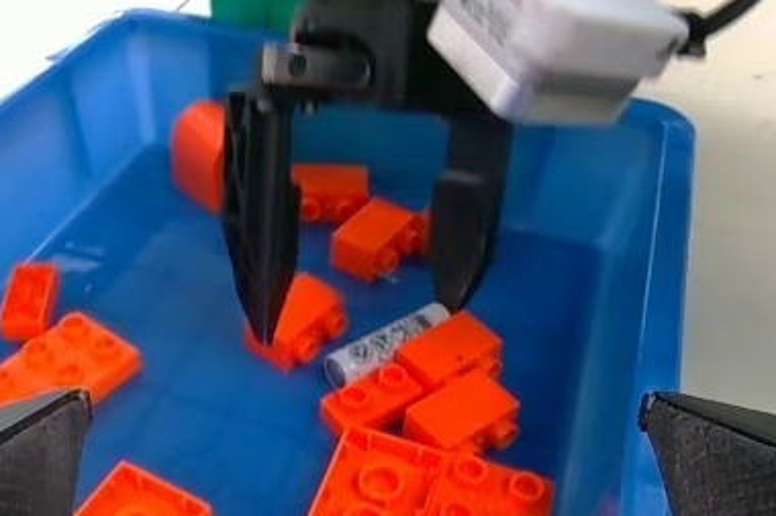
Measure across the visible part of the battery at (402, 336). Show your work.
Actual size ≈ 4.6 cm
Opposite edges: (326, 375), (448, 313)
Apparent size = √((448 − 326)² + (375 − 313)²) = 137 px
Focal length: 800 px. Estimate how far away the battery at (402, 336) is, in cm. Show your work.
Depth = focal length × actual size / apparent size = 800 × 4.6 / 137 = 26.9 cm
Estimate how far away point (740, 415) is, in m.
0.088
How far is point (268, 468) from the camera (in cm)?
23.7
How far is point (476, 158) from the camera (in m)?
0.242
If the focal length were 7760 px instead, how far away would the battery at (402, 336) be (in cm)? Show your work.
Depth = focal length × actual size / apparent size = 7760 × 4.6 / 137 = 260.6 cm
